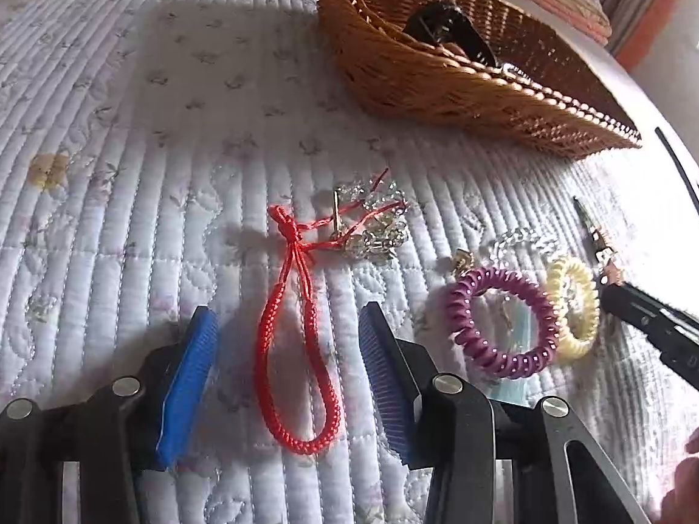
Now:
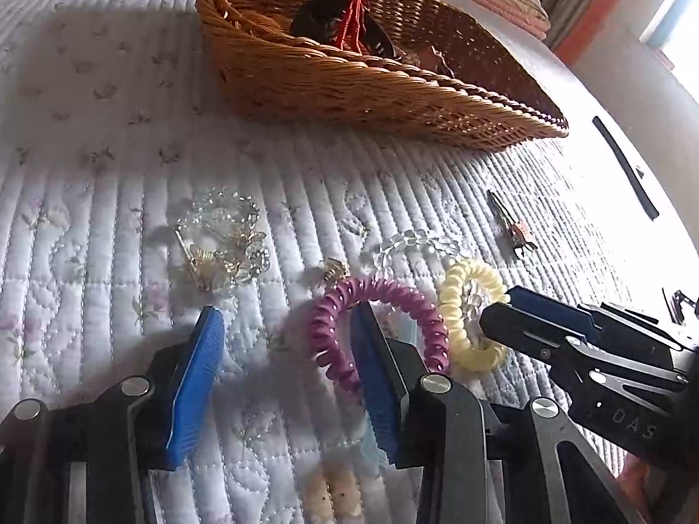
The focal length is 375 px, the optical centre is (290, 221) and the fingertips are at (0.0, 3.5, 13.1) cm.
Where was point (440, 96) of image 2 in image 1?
[543, 107]
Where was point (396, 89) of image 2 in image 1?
[509, 98]
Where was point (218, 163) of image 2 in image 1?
[354, 157]
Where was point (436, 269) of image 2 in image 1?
[537, 265]
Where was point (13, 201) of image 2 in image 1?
[157, 182]
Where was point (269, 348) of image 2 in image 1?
[414, 328]
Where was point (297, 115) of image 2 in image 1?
[416, 117]
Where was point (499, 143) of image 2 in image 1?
[581, 152]
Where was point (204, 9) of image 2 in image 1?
[346, 11]
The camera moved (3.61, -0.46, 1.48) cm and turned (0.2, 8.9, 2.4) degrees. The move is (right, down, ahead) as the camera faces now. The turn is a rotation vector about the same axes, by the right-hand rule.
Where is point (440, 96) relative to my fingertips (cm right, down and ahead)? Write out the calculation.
Match in image 1: (543, 107)
Lens distortion: too large to triangulate
Depth ≈ 17.2 cm
Right of the camera ≈ 7.6 cm
Down from the camera ≈ -6.4 cm
Offset = (right, down, depth) - fingertips = (7.6, -6.4, 17.2) - (0.0, 3.5, 13.1) = (7.6, -9.9, 4.1) cm
Would closing now pinch that exact spot? no
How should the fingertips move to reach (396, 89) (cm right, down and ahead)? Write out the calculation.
Match in image 1: (509, 98)
Lens distortion: too large to triangulate
Depth ≈ 16.5 cm
Right of the camera ≈ 5.1 cm
Down from the camera ≈ -6.3 cm
Offset = (right, down, depth) - fingertips = (5.1, -6.3, 16.5) - (0.0, 3.5, 13.1) = (5.1, -9.8, 3.4) cm
Would closing now pinch that exact spot? no
